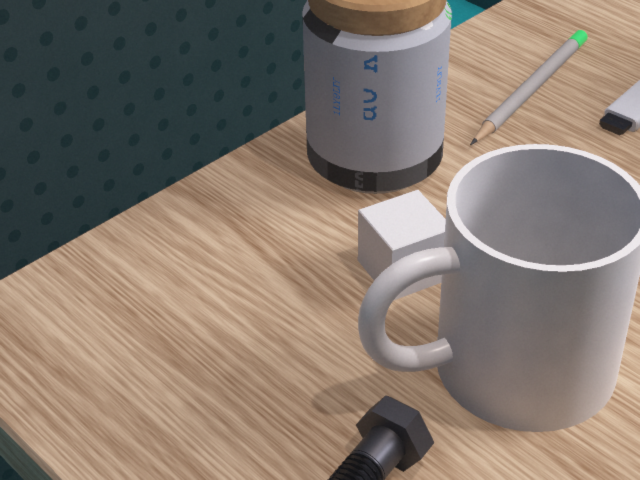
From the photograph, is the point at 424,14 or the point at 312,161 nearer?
the point at 424,14

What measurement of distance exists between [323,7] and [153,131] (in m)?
0.39

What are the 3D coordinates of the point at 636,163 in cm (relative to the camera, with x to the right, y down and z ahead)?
(15.6, -3.8, 57.6)

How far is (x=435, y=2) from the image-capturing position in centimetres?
50.4

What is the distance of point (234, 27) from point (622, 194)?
1.649 feet

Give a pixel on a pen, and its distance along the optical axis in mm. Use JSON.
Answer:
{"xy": [531, 85], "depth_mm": 618}

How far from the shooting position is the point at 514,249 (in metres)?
0.48

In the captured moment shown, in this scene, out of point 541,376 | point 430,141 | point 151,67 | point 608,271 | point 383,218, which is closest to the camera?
point 608,271

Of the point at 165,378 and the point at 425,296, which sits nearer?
the point at 165,378

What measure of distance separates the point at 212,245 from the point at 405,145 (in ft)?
0.33

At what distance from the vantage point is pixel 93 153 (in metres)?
0.84

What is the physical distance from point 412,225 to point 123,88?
0.40 metres

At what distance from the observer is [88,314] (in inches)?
19.78

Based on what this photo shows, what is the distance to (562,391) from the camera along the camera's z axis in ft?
1.43

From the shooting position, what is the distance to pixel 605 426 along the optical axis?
0.45 metres

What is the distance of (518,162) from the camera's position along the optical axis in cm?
45.1

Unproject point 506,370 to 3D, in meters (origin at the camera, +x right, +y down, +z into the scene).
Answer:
(0.069, 0.048, 0.431)

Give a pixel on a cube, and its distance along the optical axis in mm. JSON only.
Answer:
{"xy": [399, 235], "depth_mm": 492}

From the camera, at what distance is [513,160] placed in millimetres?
449
